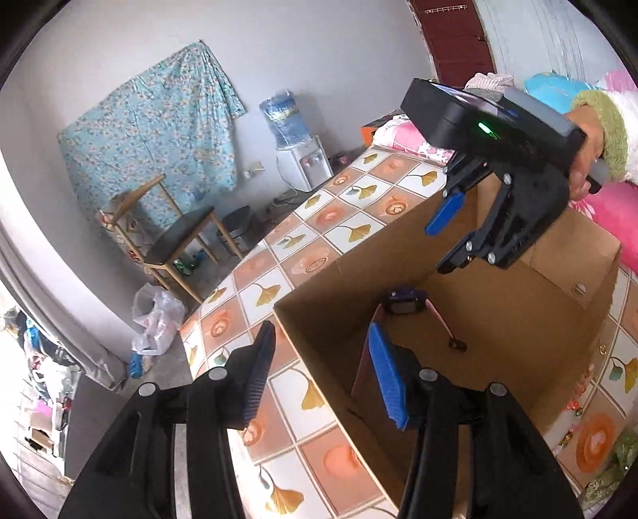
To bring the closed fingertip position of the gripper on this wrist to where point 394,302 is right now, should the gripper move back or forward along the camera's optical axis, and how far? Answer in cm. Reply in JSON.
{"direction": "forward", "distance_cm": 14.9}

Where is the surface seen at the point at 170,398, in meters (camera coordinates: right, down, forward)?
(-0.051, 0.044, 0.064)

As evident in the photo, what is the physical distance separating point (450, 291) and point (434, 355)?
0.090 meters

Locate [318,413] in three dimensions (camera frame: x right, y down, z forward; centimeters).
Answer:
(-0.1, 16.6, 24.7)

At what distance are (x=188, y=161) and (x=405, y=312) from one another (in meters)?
1.648

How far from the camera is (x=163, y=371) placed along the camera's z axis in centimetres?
100.5

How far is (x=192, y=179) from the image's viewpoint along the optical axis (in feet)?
4.704

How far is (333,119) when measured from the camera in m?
1.719

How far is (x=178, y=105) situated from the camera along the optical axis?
114.1cm

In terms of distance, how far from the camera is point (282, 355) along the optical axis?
0.323 meters

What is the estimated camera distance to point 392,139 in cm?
62.3

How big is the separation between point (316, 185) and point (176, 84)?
1296mm

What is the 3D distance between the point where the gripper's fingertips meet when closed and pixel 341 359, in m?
0.167

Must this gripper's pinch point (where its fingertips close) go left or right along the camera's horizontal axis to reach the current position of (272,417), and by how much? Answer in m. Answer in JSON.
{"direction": "left", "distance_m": 0.058}

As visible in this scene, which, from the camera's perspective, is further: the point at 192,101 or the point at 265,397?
the point at 192,101

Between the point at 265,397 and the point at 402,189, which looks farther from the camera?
the point at 402,189

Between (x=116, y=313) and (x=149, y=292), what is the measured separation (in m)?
0.287

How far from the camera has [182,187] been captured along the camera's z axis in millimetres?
1419

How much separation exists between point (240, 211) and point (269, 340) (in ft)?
4.991

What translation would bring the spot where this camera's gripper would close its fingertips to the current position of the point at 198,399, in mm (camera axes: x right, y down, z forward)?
(-37, 5, -70)

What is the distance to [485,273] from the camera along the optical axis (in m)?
0.278

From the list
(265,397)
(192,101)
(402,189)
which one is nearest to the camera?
(265,397)

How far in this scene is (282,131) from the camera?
4.788ft

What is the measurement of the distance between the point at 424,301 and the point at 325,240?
23.7 cm

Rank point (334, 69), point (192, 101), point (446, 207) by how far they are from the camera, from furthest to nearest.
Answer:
point (334, 69) > point (192, 101) > point (446, 207)

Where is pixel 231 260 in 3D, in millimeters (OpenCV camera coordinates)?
(-541, -55, 1454)
